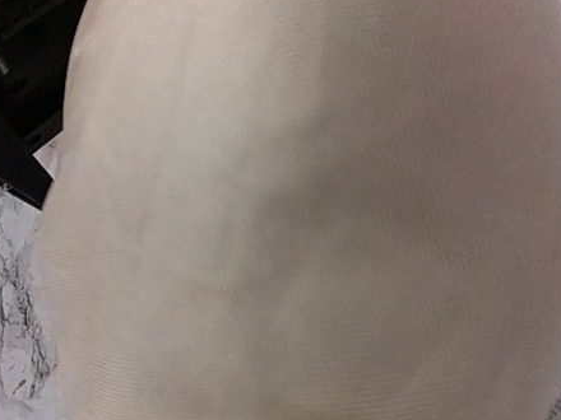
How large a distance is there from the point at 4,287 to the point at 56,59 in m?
0.192

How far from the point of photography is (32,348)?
0.229 metres

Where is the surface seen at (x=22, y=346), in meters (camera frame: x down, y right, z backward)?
(0.083, -0.160, -0.231)

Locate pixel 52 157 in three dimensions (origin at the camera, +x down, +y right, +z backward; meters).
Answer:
(-0.046, -0.189, -0.331)

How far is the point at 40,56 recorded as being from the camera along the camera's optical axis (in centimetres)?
13.8

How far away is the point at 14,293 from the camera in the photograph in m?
0.256

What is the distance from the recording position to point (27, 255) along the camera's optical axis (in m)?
0.273

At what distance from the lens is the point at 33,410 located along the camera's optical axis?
205mm

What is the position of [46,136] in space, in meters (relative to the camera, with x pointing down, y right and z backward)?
(-0.035, -0.107, -0.182)

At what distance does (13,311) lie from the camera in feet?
0.812

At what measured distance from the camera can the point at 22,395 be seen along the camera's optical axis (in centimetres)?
21.1

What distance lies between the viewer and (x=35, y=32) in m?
0.134

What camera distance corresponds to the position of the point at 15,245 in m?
0.282
